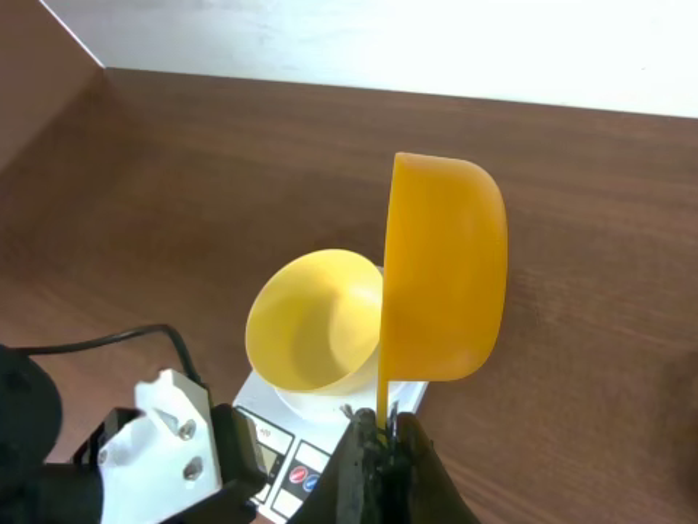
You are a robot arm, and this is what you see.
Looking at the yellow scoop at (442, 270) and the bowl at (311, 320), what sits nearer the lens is the yellow scoop.
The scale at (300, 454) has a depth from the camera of 37.8 cm.
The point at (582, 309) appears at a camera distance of 37.5 cm.
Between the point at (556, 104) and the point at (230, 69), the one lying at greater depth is the point at (230, 69).
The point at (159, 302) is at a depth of 56.3 cm.
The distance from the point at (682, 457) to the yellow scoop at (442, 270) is 31.3 cm.
